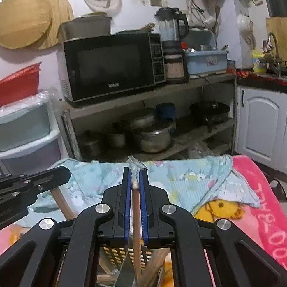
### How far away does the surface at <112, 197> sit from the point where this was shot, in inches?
About 3.6 inches.

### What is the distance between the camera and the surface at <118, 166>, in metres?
About 0.605 metres.

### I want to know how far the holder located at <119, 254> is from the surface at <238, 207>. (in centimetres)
About 31.9 centimetres.

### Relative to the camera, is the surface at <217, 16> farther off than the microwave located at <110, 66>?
Yes.

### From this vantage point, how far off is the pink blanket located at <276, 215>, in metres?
About 0.338 metres.

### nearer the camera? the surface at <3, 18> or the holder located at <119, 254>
The holder located at <119, 254>.

